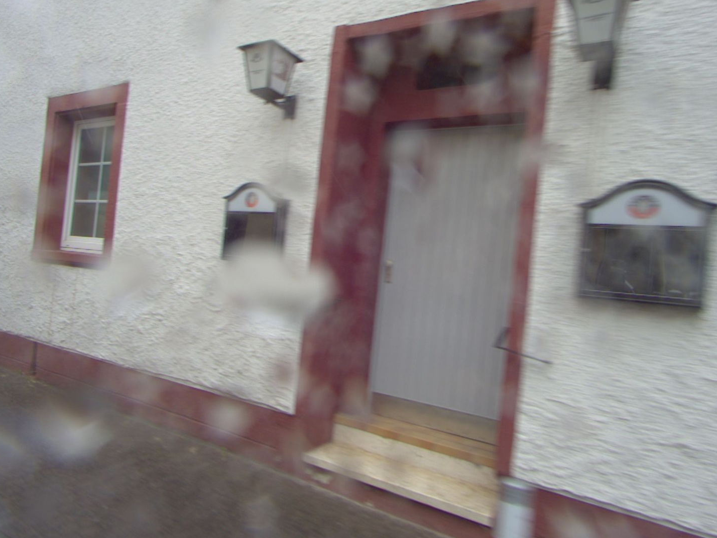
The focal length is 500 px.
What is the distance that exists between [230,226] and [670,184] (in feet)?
9.02

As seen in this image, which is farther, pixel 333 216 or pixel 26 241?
pixel 26 241

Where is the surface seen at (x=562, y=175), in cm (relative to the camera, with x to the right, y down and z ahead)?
(103, -46, 249)

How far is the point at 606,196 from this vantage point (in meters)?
2.38

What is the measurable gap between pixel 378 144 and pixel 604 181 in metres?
1.58

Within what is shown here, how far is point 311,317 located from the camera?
10.6 ft

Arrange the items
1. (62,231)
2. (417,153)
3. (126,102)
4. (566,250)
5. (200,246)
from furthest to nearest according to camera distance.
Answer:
(62,231)
(126,102)
(200,246)
(417,153)
(566,250)

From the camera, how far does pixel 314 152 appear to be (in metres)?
3.29

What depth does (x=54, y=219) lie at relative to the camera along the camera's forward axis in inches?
203

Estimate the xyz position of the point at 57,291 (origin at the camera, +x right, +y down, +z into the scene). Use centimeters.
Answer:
(-286, 20, 481)

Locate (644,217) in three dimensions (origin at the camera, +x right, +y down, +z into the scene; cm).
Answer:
(130, -22, 221)

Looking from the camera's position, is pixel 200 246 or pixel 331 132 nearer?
pixel 331 132

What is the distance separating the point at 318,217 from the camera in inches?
129

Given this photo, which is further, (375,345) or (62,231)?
(62,231)

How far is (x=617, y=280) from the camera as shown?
2310 millimetres

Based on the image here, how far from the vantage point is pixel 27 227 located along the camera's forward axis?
5.20 m

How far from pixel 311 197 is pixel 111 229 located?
7.31 ft

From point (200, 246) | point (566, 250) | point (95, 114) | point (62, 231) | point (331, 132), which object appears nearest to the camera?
point (566, 250)

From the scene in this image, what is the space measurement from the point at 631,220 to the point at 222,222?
2716mm

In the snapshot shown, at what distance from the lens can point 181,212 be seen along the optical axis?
3.96m

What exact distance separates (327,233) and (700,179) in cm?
204

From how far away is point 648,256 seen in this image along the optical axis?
88.3 inches

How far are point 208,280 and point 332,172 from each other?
4.21ft
